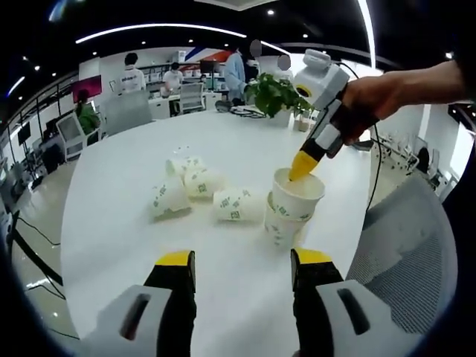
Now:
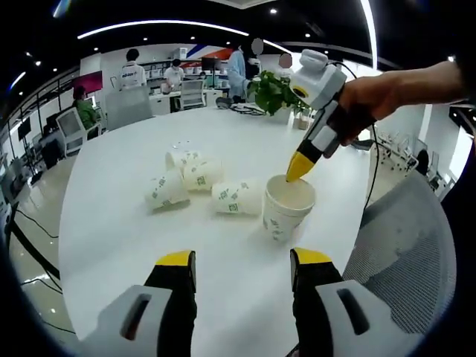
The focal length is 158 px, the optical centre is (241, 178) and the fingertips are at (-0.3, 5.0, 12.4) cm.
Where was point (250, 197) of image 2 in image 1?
[251, 204]
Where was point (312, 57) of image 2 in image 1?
[316, 56]
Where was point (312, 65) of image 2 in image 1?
[316, 65]
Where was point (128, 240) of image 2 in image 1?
[130, 249]
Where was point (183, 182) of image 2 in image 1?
[184, 190]
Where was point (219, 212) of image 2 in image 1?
[221, 219]
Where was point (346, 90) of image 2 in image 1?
[349, 89]
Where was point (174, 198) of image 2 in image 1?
[175, 206]
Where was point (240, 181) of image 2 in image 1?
[241, 188]
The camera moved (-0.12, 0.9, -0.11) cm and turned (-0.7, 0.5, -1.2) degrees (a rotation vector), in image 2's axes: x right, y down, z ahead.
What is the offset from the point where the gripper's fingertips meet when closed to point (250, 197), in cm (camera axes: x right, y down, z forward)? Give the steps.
In image 1: (251, 204)
Lens distortion: small
Corrected for the turn = (251, 204) rotated by (0.7, -0.5, 1.2) degrees = (249, 202)
Disparity in y = 202 - 197 = 5 px, too small to triangulate
Depth by eye: about 25.8 cm
Right of the camera = (x - centre x) * depth / focal length = (250 - 241) * 25.8 / 158 = 1.5 cm
Down from the camera = (y - centre y) * depth / focal length = (197 - 178) * 25.8 / 158 = 3.1 cm
From the fingertips = (right, down, depth) - fingertips = (1.5, 3.1, 25.8) - (-0.3, 5.0, 12.4) = (1.8, -1.9, 13.4) cm
Between the fingers? no
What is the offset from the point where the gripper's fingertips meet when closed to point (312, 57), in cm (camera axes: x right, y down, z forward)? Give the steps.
In image 1: (316, 56)
Lens distortion: too large to triangulate
Depth by eye: about 15.3 cm
Right of the camera: about 9.9 cm
Down from the camera: about -16.8 cm
From the fingertips = (right, down, depth) - fingertips = (9.9, -16.8, 15.3) - (-0.3, 5.0, 12.4) = (10.2, -21.8, 2.9) cm
Between the fingers? no
